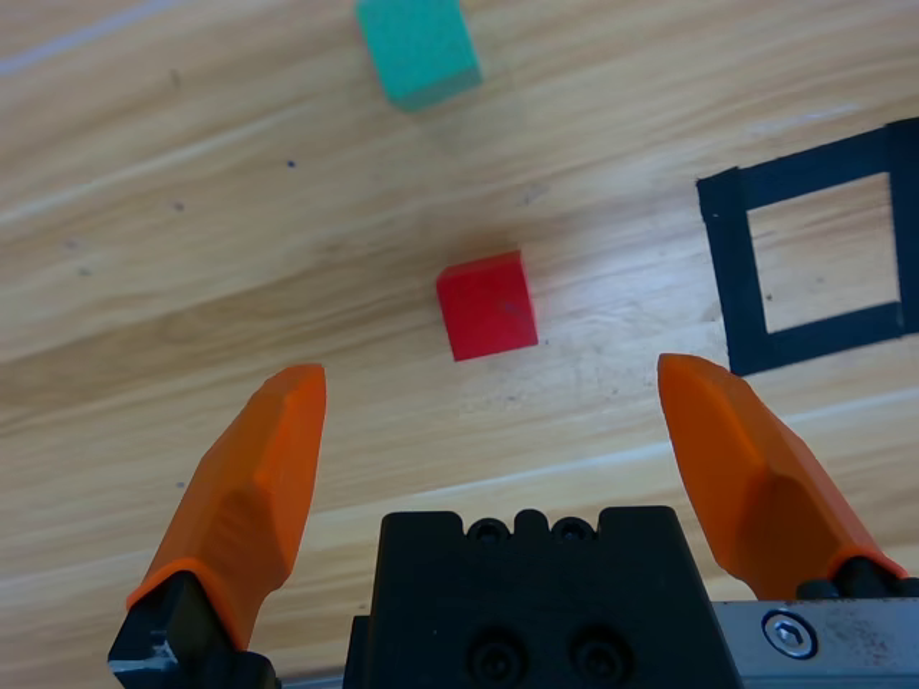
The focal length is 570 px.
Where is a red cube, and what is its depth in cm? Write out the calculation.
Pixel: (488, 306)
Edges: (443, 317), (530, 296)
Apparent span = sqrt((530 - 443)^2 + (317 - 296)^2) = 89 px
Physical span ≈ 4.0 cm
Distance from the camera = focal length * physical span / apparent span = 570 * 4.0 / 89 = 25.6 cm
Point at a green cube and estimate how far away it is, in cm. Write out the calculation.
Pixel: (417, 52)
Edges: (372, 60), (467, 28)
Apparent span = sqrt((467 - 372)^2 + (60 - 28)^2) = 100 px
Physical span ≈ 4.1 cm
Distance from the camera = focal length * physical span / apparent span = 570 * 4.1 / 100 = 23.4 cm
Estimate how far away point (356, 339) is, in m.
0.309
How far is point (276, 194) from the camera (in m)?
0.292
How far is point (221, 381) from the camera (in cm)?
32.5
